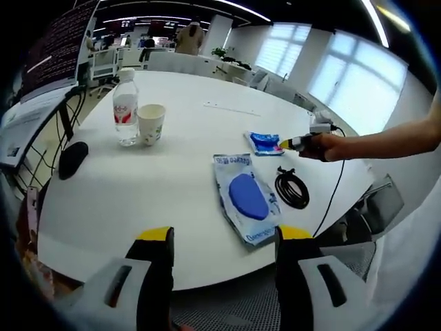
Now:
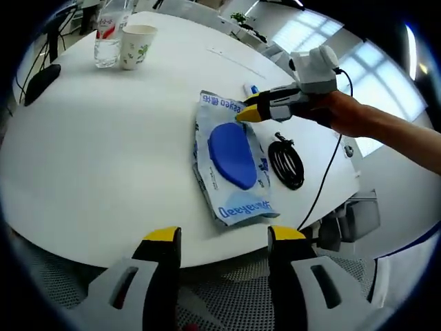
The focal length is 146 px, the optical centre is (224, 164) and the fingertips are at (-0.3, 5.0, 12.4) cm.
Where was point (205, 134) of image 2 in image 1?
[226, 189]
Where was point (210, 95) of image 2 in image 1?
[221, 156]
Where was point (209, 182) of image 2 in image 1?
[236, 221]
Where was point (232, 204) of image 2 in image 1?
[255, 231]
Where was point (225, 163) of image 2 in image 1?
[244, 205]
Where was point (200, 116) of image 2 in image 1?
[218, 176]
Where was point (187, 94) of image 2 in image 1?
[203, 158]
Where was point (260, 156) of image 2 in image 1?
[268, 192]
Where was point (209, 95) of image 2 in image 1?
[220, 157]
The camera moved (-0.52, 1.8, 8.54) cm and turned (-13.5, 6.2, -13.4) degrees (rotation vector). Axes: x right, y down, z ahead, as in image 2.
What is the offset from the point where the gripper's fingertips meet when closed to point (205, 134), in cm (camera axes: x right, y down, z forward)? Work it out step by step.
Same point in image 1: (226, 189)
Lens distortion: small
With the camera's turn undone = (226, 189) rotated by (13.5, -6.2, 13.4) degrees = (208, 153)
Shift in y = 153 - 134 = 19 px
Pixels from centre = 153 - 164 = -11 px
Depth = (focal length · move down - pixels from centre · move ahead) / shift = (146 · 1.8 - (-11) · 8.54) / 19 = (262.8 - (-93.94)) / 19 = 356.74 / 19 = 18.8 cm
Right of the camera = (x - centre x) · depth / focal length = (205 - 224) · 18.8 / 146 = -2.4 cm
Down from the camera = (y - centre y) · depth / focal length = (134 - 164) · 18.8 / 146 = -3.9 cm
Offset = (right, down, depth) - fingertips = (-2.4, -3.9, 18.8) - (-0.3, 5.0, 12.4) = (-2.1, -8.9, 6.4) cm
Between the fingers? no
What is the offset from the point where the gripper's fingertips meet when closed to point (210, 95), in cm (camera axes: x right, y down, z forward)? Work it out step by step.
Same point in image 1: (221, 156)
Lens distortion: too large to triangulate
Estimated depth ≈ 22.4 cm
Right of the camera ≈ -2.4 cm
Down from the camera ≈ -11.5 cm
Offset = (right, down, depth) - fingertips = (-2.4, -11.5, 22.4) - (-0.3, 5.0, 12.4) = (-2.1, -16.5, 10.0) cm
Between the fingers? no
